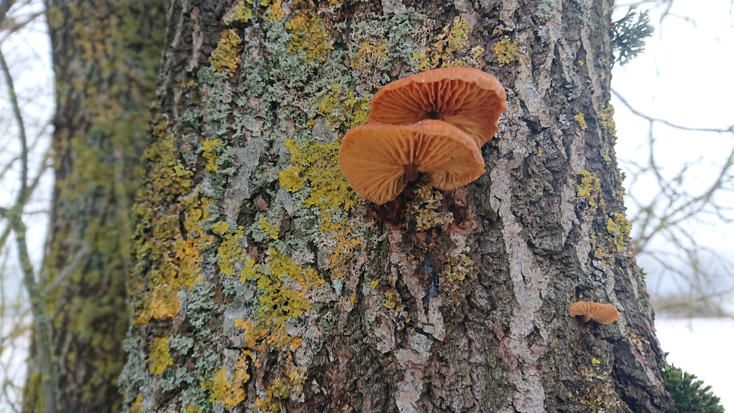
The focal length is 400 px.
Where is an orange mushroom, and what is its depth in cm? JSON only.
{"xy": [406, 157], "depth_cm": 15.5}
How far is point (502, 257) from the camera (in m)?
0.159
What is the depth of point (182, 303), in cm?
17.3
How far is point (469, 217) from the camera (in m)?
0.161
